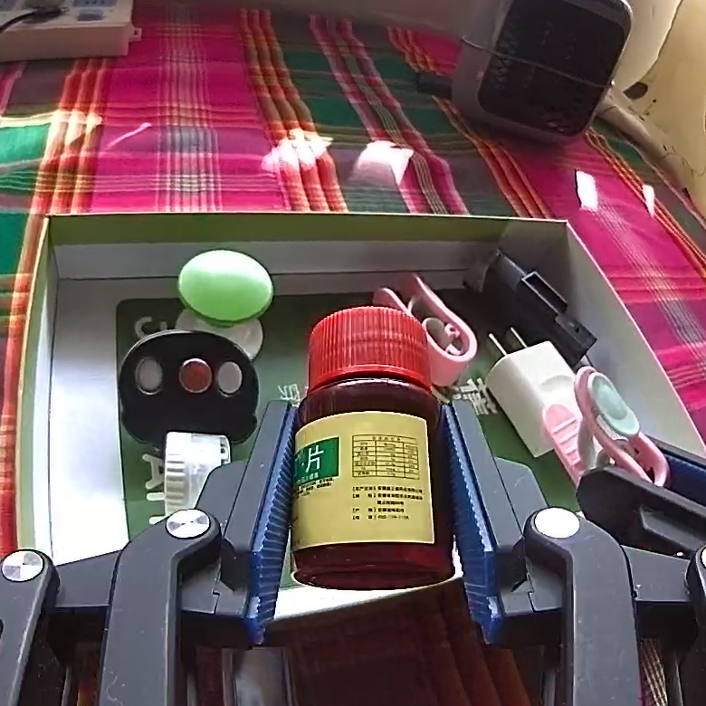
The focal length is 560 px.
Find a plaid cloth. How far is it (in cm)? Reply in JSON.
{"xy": [228, 117], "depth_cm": 32.7}
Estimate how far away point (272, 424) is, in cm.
10.9
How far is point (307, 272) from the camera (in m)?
0.240
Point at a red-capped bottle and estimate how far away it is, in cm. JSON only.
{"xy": [374, 501], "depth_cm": 9.2}
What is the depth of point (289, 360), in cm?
21.3
